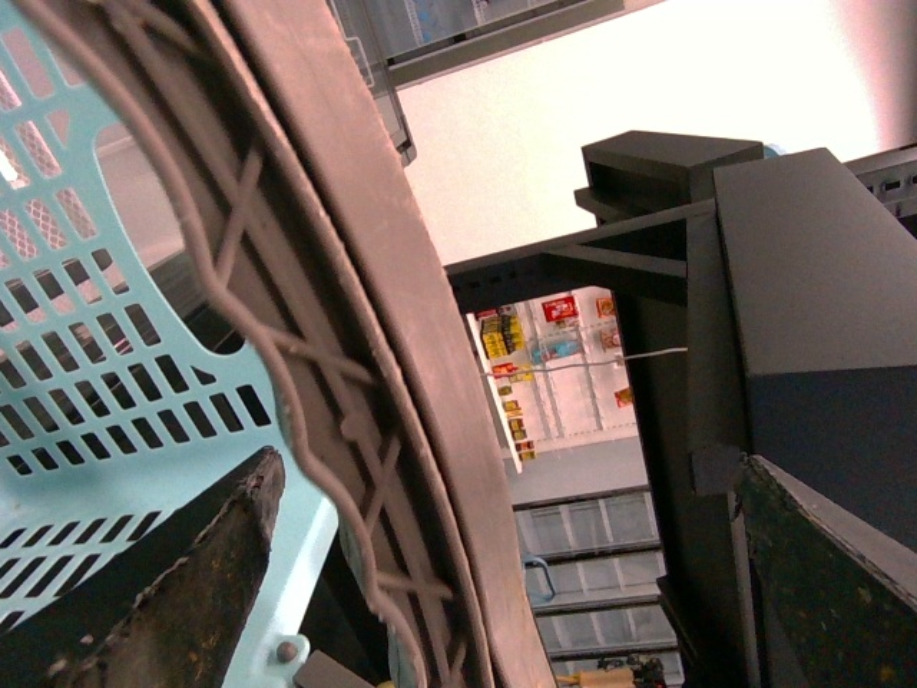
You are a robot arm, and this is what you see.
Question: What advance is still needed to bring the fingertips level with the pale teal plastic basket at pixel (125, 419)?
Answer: about 15.4 cm

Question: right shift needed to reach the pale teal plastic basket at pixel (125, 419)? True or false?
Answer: false

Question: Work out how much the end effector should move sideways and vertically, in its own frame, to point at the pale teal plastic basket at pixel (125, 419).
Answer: left by 17.7 cm, then down by 10.4 cm

